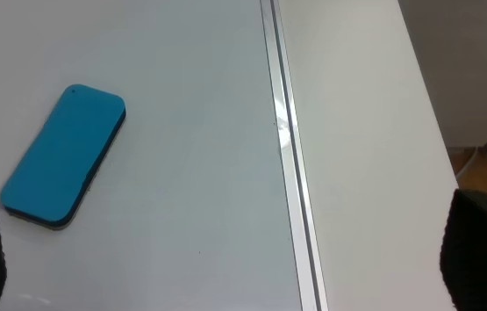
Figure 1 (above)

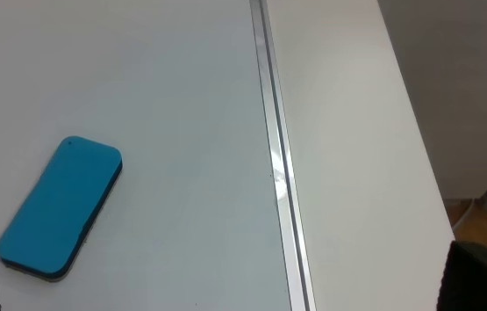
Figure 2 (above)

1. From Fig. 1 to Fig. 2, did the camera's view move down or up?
up
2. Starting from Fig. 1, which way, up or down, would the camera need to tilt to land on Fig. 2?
up
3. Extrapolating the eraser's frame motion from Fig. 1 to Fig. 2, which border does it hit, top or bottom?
bottom
